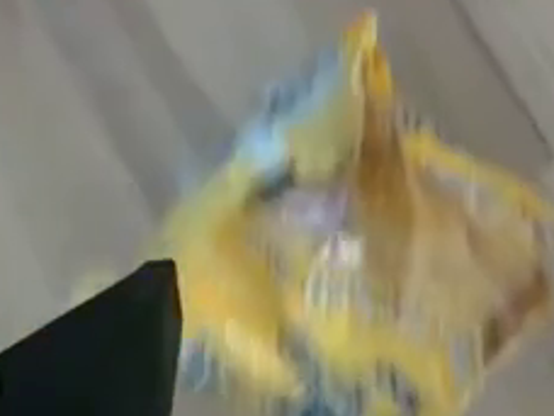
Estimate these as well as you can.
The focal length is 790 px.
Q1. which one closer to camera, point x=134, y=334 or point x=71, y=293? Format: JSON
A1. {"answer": "point x=134, y=334"}

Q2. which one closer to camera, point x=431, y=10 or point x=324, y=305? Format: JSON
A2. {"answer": "point x=324, y=305"}

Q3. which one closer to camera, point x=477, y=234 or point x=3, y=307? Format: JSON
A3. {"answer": "point x=477, y=234"}

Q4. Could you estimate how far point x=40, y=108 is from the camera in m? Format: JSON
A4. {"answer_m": 0.297}

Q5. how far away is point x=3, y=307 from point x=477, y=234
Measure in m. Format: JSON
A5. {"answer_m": 0.176}

